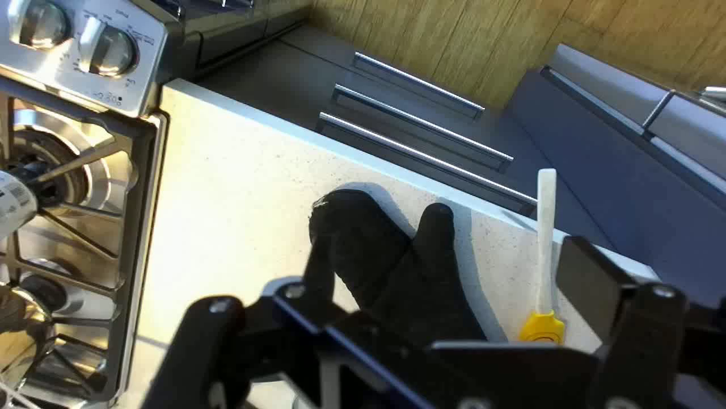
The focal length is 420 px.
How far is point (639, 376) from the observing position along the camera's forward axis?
77 mm

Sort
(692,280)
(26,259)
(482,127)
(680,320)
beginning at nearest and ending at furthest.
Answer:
(680,320) → (692,280) → (26,259) → (482,127)

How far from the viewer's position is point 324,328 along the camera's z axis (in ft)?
0.307

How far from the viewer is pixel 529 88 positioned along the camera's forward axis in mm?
1250

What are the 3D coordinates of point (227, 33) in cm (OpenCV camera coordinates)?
(-20.3, -25.3, 61.0)

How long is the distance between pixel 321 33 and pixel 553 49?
730mm

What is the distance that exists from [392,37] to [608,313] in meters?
1.331

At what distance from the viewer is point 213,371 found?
87 millimetres

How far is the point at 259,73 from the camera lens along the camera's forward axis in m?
0.688

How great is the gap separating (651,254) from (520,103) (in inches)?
30.76

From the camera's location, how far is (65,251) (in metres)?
0.573

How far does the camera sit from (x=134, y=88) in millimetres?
446

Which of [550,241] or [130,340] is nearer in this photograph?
[550,241]

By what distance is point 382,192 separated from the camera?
1.672 feet

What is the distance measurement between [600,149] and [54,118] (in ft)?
2.908

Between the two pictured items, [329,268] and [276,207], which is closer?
[329,268]

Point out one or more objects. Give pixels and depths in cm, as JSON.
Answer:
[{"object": "counter", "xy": [226, 193], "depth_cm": 52.9}, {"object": "spatula", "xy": [545, 238], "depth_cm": 51.4}]

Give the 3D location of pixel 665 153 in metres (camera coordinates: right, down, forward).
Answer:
(0.493, -0.087, 0.686)
